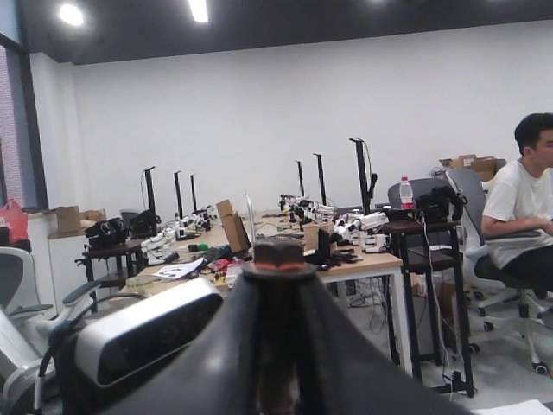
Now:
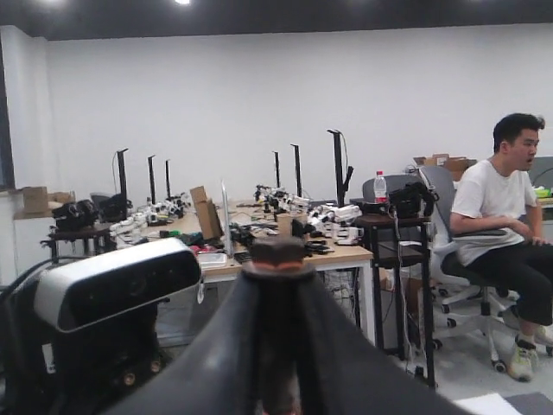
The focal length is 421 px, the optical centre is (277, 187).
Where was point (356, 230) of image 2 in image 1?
[384, 237]
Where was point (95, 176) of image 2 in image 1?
[124, 194]
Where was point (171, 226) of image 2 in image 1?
[199, 239]
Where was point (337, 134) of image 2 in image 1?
[359, 142]
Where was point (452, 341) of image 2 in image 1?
[490, 344]
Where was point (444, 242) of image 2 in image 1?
[476, 245]
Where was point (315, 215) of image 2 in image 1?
[341, 224]
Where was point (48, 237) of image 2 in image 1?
[82, 255]
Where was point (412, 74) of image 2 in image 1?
[433, 76]
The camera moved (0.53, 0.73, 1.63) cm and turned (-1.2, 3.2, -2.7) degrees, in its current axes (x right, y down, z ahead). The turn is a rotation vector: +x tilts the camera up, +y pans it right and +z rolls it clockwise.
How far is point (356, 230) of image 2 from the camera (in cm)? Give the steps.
Same point in image 1: (384, 237)
Lens distortion: small
With the camera's turn undone = (384, 237) rotated by (1.2, -3.2, 2.7) degrees = (357, 232)
Parallax in y = 232 − 230 = 2 px, too small to triangulate
Estimated depth ≈ 195.3 cm
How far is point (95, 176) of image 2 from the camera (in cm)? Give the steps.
Same point in image 1: (124, 194)
Lens distortion: small
With the camera's turn undone = (124, 194) rotated by (1.2, -3.2, 2.7) degrees = (97, 177)
Parallax in x = 97 − 95 = 2 px, too small to triangulate
Estimated depth ≈ 446.2 cm
